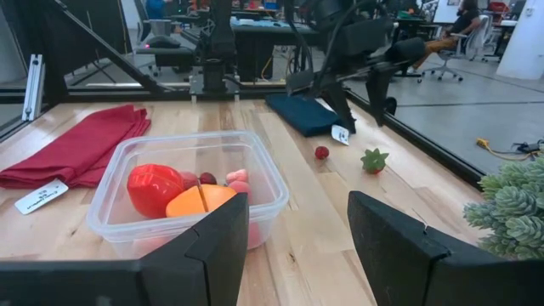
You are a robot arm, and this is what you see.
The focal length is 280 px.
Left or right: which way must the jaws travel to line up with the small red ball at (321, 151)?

right

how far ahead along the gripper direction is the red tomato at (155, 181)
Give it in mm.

166 millimeters

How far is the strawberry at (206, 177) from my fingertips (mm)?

268 millimeters

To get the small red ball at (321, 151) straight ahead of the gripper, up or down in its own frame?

down

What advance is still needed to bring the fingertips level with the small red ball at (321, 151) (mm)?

332 millimeters

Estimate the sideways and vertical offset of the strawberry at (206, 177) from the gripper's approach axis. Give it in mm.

97 millimeters to the left and 98 millimeters down

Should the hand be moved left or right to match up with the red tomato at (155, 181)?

left

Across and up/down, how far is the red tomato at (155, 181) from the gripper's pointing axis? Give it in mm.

135 millimeters to the left and 73 millimeters down

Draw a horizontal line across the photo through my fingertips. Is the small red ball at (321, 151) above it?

yes

